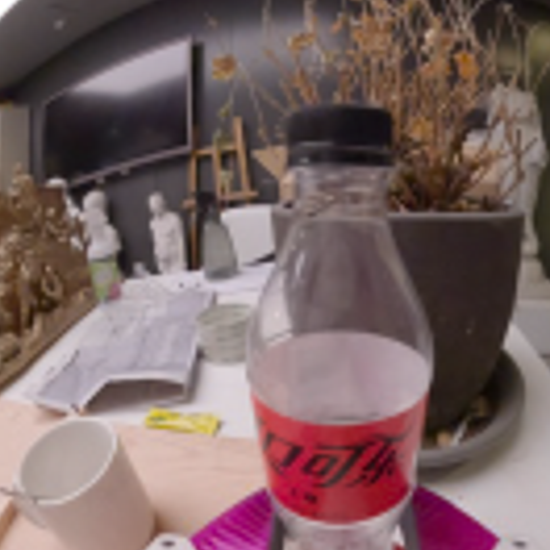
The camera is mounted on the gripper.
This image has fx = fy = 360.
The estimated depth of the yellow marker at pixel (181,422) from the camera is 353 mm.
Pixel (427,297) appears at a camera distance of 221 mm.
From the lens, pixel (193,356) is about 456 mm away.
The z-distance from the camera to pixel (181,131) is 2289 mm.
